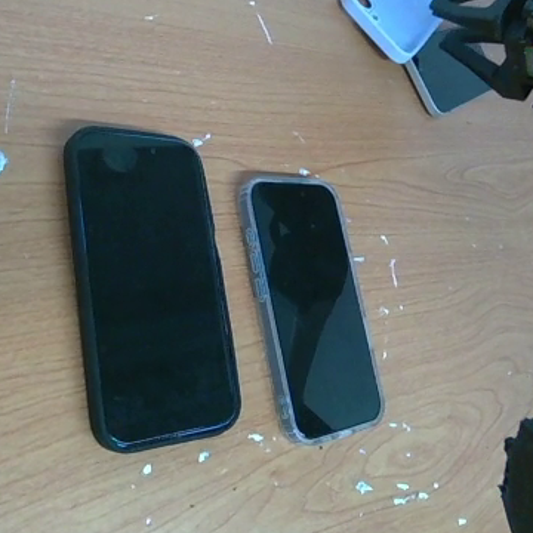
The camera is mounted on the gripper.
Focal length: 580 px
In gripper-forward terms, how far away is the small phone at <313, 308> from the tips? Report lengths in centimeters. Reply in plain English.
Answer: Looking down the gripper's axis, the fingertips are behind the small phone at <313, 308> by 21.6 centimeters.
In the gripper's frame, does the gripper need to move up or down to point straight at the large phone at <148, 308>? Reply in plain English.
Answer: For pointing at the large phone at <148, 308>, the required vertical shift in the gripper's own frame is down.
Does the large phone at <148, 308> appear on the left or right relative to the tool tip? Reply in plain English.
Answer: To bring the tool in line with the large phone at <148, 308>, nudge it left.
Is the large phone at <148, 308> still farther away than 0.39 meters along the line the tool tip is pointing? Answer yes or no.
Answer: no
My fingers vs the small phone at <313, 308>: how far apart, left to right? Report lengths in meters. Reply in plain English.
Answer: The lateral offset of the small phone at <313, 308> from the gripper fingertips is 0.047 meters to the right.
